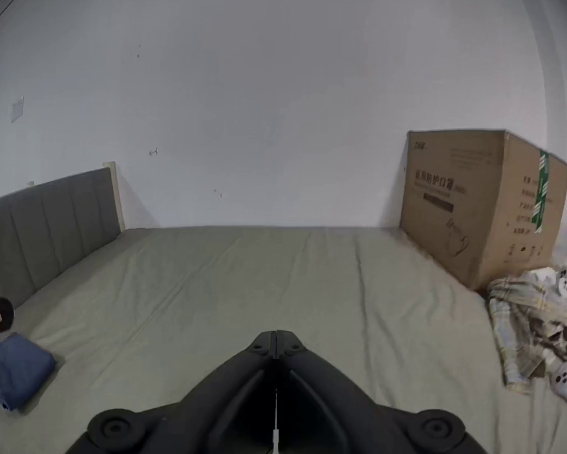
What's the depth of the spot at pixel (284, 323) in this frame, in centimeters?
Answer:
48.0 cm.
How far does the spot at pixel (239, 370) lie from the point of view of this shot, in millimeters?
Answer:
I'd estimate 73 mm.
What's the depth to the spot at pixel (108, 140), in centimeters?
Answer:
About 96.2 cm from the camera.
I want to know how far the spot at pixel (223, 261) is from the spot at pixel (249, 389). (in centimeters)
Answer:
~72.6 cm
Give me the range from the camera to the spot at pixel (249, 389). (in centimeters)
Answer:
Depth: 6.5 cm.
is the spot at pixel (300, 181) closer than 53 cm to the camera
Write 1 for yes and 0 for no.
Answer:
0
